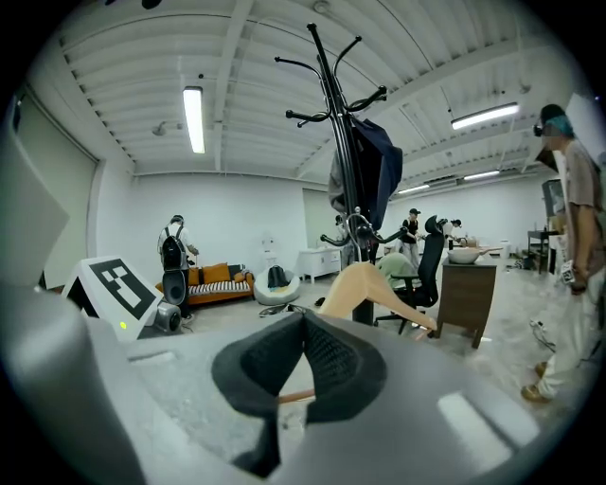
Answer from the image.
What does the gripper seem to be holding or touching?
It seems to have a light wooden clothes hanger at its black jaws.

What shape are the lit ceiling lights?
Long, thin rectangles

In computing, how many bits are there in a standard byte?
A standard byte has eight bits.

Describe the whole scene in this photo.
A fisheye view shows a large white-walled room with a beamed ceiling and several people standing around. A black coat rack with clothes on it rises in the middle, with an orange sofa behind it to the left and a dark office chair and a wooden cabinet to the right. Part of the gripper fills the bottom of the view.

How much more distant than the stand at [347, 171] is the point at [420, 264] in feet? Reply in plain English.
Subtracting the depth of the stand at [347, 171] from that of the point at [420, 264] gives 3.4 ft.

Depth comparison between the point at [324, 291] and the point at [272, 121]: which is farther? Reply in plain English.
Between the point at [272, 121] and the point at [324, 291], the one that lies farther from the camera is the point at [324, 291].

Work out how far the point at [418, 175] is from the camera's viewpoint. Report lengths in feet. Reply in plain English.
Measured from the camera, the point at [418, 175] is 12.2 ft away.

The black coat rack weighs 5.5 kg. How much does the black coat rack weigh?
The black coat rack weighs 5.5 kg.

